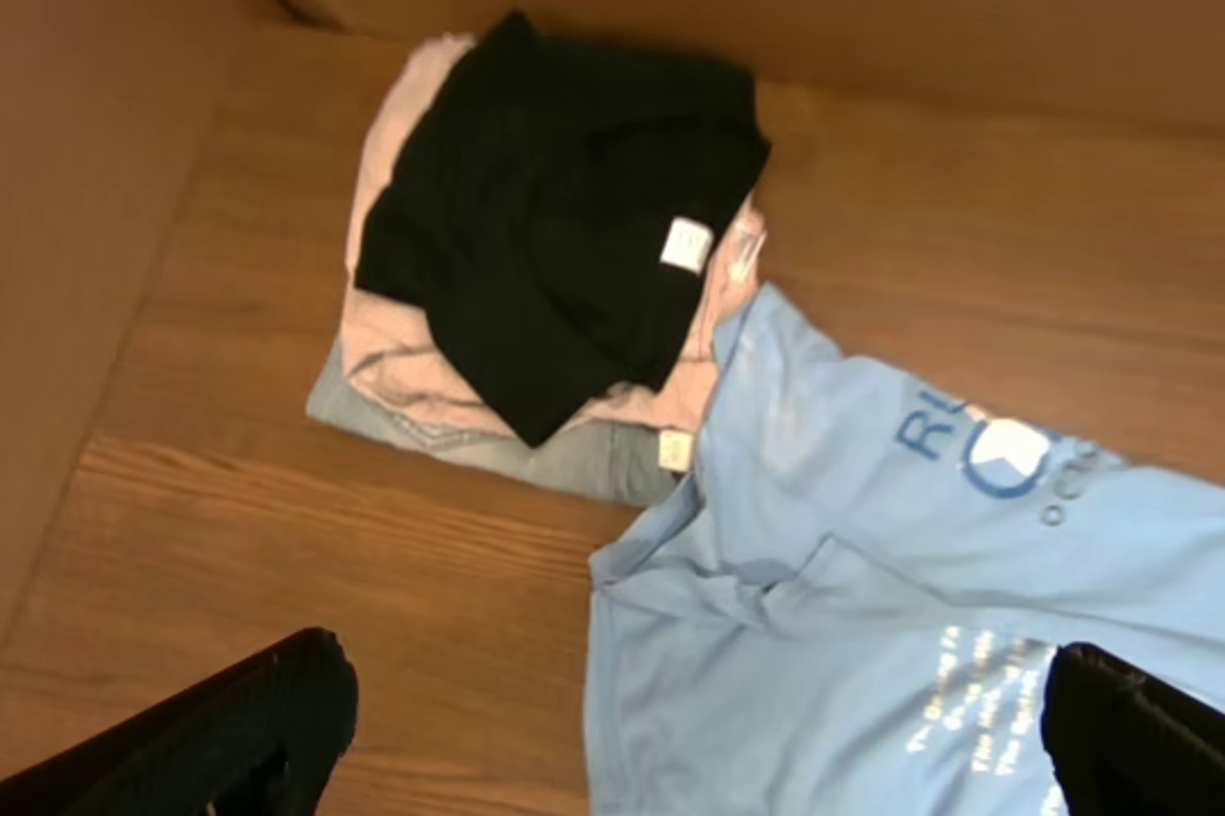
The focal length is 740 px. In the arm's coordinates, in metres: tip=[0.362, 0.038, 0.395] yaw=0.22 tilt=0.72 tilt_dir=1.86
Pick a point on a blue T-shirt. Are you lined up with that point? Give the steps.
Blue T-shirt: pixel (894, 540)
Where the gripper would land, going straight down: (730, 620)
Error right in the picture ≈ 0.110 m
Error up in the picture ≈ 0.052 m
Picture right, in the arm's axes = (cos(yaw), sin(yaw)) = (cos(0.22), sin(0.22)) = (0.976, 0.218)
Picture up, in the arm's axes = (-sin(yaw), cos(yaw)) = (-0.218, 0.976)
Move = error right × picture right + error up × picture up = 0.110 × (0.976, 0.218) + 0.052 × (-0.218, 0.976) = (0.096, 0.075) m
Target = tip + move = (0.362, 0.038) + (0.096, 0.075) = (0.458, 0.113) m
Length of the move = √(0.096² + 0.075²) = 0.122 m
Lined up (within 0.02 m)? 0.122 ≥ 0.02, so no
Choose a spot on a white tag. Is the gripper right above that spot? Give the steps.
White tag: pixel (688, 239)
Where the gripper would land, going straight down: (730, 620)
Error right in the picture ≈ -0.023 m
Error up in the picture ≈ 0.223 m
Picture right, in the arm's axes = (cos(yaw), sin(yaw)) = (cos(0.22), sin(0.22)) = (0.976, 0.218)
Picture up, in the arm's axes = (-sin(yaw), cos(yaw)) = (-0.218, 0.976)
Move = error right × picture right + error up × picture up = -0.023 × (0.976, 0.218) + 0.223 × (-0.218, 0.976) = (-0.071, 0.213) m
Target = tip + move = (0.362, 0.038) + (-0.071, 0.213) = (0.291, 0.251) m
Length of the move = √((-0.071)² + 0.213²) = 0.225 m
Lined up (within 0.02 m)? 0.225 ≥ 0.02, so no
